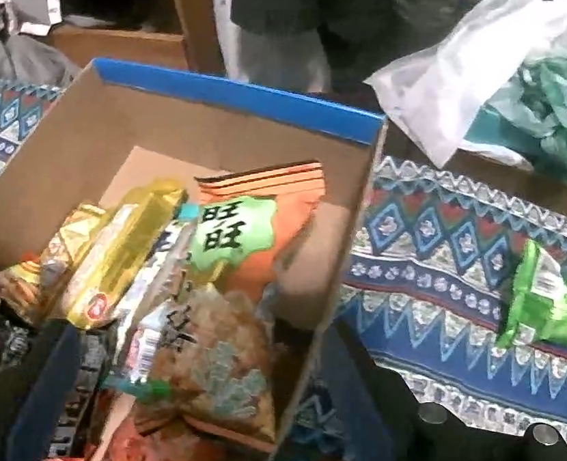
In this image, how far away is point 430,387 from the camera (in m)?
0.263

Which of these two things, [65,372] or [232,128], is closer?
[65,372]

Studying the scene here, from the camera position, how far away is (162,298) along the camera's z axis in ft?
0.842

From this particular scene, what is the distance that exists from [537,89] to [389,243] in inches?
10.02

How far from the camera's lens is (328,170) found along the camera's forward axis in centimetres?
30.2

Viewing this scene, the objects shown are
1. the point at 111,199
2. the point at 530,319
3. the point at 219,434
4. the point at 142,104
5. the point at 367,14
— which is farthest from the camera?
the point at 367,14

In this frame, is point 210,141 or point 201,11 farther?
point 201,11

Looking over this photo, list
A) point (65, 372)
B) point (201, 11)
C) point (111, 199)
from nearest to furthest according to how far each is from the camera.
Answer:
point (65, 372), point (111, 199), point (201, 11)

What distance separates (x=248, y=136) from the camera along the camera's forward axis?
0.989 feet

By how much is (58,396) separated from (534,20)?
538mm

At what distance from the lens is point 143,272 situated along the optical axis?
0.284m

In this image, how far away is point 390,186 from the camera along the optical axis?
1.125 feet

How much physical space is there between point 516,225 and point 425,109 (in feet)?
0.589

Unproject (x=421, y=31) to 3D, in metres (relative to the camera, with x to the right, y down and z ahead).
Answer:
(0.168, -0.224, 0.430)

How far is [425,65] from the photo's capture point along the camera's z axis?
1.433 ft

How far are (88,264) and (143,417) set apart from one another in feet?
0.418

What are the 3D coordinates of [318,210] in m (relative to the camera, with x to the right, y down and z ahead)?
(0.029, -0.016, 0.340)

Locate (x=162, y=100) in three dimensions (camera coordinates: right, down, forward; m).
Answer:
(-0.090, -0.099, 0.299)

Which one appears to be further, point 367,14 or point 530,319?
point 367,14

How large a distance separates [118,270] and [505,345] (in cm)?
29.3

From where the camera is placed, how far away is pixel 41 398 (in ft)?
0.251

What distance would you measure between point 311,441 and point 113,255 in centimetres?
18.7

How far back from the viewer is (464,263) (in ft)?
0.997
